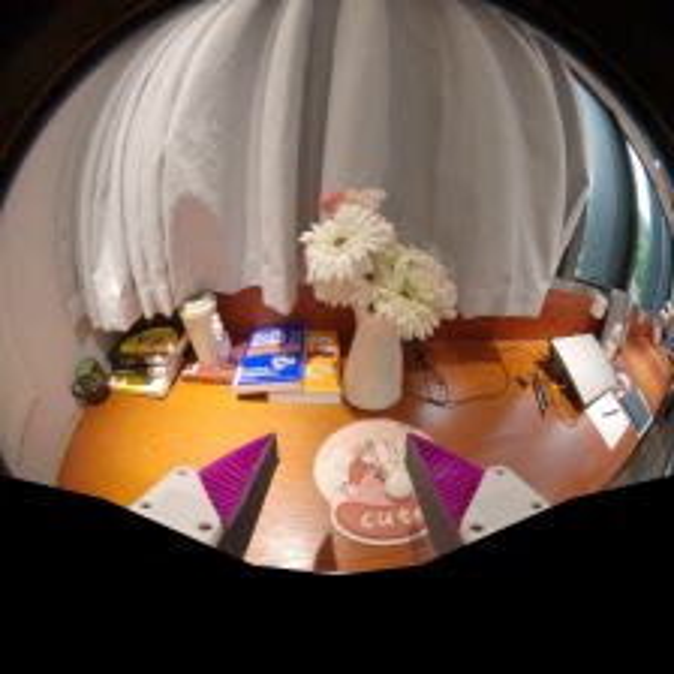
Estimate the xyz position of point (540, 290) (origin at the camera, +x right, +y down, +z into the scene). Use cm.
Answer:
(48.4, -10.9, 48.1)

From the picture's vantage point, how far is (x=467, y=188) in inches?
15.73

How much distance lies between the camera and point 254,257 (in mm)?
550

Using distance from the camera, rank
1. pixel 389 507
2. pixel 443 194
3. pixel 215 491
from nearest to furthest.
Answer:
pixel 215 491 → pixel 389 507 → pixel 443 194

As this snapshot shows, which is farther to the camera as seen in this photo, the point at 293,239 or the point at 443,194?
the point at 443,194

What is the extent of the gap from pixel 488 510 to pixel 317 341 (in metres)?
0.580

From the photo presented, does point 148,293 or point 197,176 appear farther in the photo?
point 148,293

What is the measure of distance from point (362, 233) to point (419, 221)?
0.296m

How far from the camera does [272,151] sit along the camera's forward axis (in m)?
0.321

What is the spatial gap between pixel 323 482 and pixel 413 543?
177 millimetres

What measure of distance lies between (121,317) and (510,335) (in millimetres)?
1031

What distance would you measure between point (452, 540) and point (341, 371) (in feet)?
1.691

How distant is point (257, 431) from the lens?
45.8cm

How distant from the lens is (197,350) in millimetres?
557

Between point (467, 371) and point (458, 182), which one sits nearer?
point (458, 182)

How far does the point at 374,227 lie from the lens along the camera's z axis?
31.1cm

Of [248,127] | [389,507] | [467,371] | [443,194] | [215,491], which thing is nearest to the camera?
[215,491]

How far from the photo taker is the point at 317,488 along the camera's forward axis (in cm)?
36.8

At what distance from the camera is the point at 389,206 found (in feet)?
1.643

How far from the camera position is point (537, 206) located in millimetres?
399

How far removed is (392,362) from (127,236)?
1.824 feet

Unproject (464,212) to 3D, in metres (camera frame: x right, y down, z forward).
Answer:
(0.247, -0.240, 0.426)

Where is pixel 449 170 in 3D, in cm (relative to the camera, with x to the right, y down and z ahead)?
(23.1, -34.3, 42.5)
